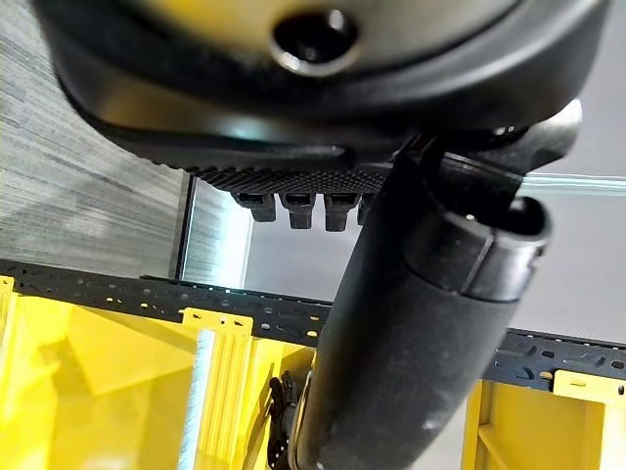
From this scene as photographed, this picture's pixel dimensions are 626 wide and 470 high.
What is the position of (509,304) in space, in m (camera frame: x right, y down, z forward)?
(0.039, 0.012, 0.062)

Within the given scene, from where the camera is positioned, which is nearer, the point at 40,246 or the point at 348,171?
the point at 348,171

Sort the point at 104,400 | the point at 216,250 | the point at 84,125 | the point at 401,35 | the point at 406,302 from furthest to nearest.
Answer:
the point at 216,250 → the point at 84,125 → the point at 104,400 → the point at 406,302 → the point at 401,35

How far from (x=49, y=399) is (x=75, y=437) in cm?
8.4

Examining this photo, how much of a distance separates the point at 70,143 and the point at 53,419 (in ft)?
1.915

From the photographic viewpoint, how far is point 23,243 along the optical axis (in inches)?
24.56

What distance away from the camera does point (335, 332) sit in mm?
85

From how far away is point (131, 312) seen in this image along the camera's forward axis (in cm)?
40.0

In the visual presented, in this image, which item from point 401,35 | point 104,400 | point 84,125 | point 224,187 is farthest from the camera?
point 84,125

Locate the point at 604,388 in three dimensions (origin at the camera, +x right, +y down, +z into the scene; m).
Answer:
(0.264, 0.132, 0.276)

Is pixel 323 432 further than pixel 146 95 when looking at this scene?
Yes

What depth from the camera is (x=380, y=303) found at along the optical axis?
7.0cm

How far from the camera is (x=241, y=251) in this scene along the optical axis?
4.050 feet

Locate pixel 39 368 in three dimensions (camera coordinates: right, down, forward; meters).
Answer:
(-0.492, 0.206, 0.504)

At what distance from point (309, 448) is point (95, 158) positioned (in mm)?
907

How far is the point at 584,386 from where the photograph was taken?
0.277 m

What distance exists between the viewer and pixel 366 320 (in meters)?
0.074

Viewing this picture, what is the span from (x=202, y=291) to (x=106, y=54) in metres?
0.367

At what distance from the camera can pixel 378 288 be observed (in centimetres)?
6.9

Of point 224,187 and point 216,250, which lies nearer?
point 224,187

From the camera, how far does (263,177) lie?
0.266 feet

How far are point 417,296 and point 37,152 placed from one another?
87.8 centimetres
